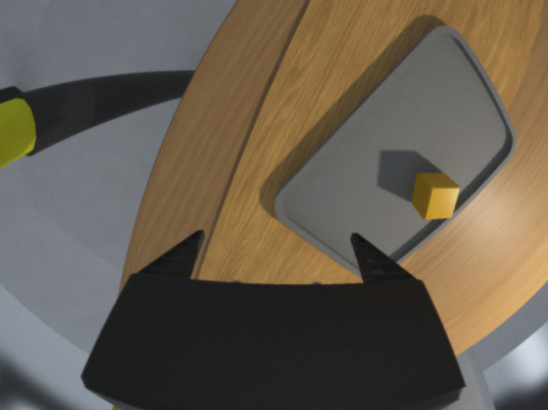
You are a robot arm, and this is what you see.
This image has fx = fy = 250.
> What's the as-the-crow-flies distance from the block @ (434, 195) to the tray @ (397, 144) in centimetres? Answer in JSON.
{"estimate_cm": 5.9}
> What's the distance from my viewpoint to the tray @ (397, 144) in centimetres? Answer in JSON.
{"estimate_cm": 20.7}
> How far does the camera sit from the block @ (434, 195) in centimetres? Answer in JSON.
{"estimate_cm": 19.3}
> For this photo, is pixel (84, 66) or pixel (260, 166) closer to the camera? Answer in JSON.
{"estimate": "pixel (260, 166)"}
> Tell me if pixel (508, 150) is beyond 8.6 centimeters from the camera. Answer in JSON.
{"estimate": true}
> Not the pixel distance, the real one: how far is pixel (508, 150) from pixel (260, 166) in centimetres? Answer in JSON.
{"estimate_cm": 28.1}
